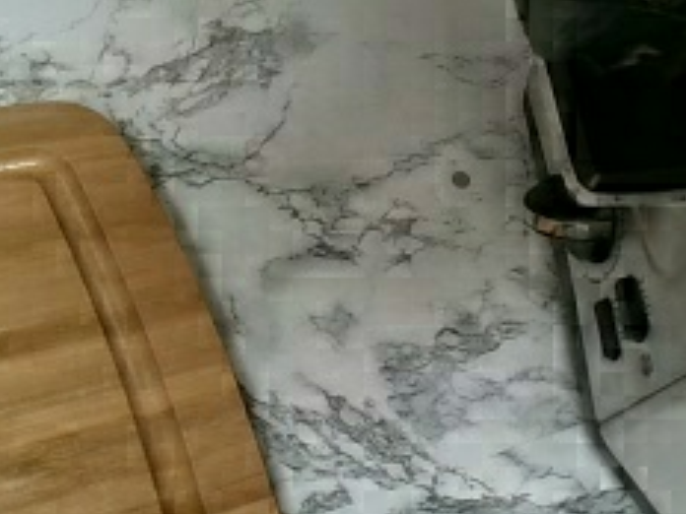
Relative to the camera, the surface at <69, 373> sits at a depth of 238 mm.
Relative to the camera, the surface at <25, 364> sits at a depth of 238 mm.
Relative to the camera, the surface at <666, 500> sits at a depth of 220 mm.
